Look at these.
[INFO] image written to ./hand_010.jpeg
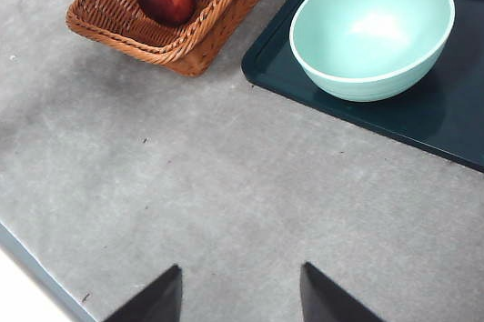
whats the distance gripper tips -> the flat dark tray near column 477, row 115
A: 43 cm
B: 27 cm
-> B
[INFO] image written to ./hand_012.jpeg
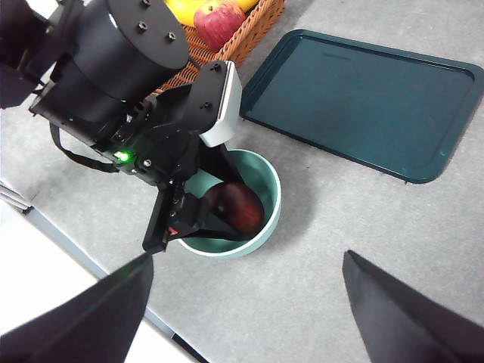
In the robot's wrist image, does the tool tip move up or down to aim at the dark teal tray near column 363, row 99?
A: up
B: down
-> A
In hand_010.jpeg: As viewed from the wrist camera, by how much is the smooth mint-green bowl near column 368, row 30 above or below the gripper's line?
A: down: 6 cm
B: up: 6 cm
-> B
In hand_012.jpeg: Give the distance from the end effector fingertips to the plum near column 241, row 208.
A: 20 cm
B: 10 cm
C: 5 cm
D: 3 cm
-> A
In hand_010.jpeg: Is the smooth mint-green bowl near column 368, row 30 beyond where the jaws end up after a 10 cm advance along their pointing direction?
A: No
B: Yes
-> B
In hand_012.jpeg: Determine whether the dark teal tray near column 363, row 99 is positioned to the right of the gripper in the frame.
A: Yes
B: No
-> A
